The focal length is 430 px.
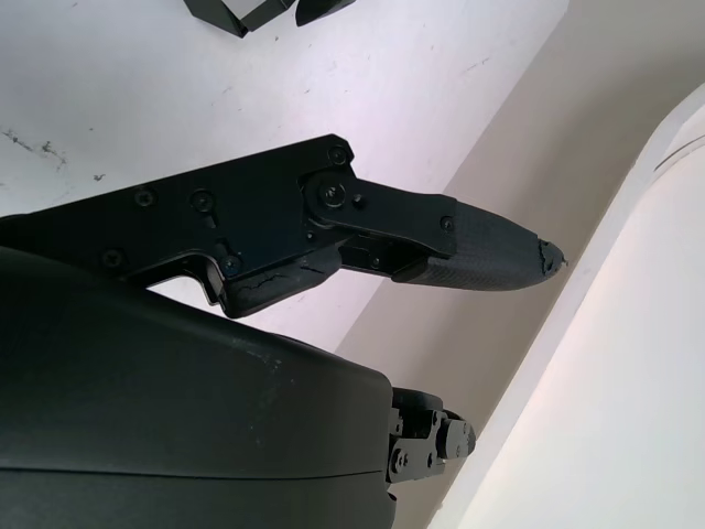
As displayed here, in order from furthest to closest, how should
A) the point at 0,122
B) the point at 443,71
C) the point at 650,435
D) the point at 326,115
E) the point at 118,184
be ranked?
the point at 650,435
the point at 443,71
the point at 326,115
the point at 118,184
the point at 0,122

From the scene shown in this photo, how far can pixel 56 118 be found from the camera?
0.202 meters

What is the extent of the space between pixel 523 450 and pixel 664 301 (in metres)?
0.450

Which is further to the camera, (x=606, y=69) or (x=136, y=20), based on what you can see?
(x=606, y=69)

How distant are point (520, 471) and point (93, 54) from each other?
3.353 feet

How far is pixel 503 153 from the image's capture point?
0.940 m

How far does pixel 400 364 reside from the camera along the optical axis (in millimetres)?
848

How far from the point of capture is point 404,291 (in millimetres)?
825

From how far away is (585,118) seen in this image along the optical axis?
3.334 ft

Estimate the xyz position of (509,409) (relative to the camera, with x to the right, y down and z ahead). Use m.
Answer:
(0.299, 0.291, 0.873)

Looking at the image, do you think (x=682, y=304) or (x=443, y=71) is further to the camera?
(x=682, y=304)

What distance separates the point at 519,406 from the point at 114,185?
84.4 centimetres

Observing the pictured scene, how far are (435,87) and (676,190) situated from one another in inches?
31.11

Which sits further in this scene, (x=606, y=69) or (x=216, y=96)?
(x=606, y=69)

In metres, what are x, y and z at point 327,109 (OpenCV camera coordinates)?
(-0.030, -0.136, 0.377)

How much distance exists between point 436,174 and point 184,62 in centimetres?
54.8

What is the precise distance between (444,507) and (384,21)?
85.1 cm

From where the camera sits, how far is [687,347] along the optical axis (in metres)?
0.907

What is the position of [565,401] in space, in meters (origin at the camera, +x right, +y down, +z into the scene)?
(0.439, 0.293, 0.927)

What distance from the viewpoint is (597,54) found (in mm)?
956

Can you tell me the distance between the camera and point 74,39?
0.193 meters

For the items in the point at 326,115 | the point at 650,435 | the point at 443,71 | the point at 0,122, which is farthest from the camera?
the point at 650,435

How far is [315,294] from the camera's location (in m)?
0.563
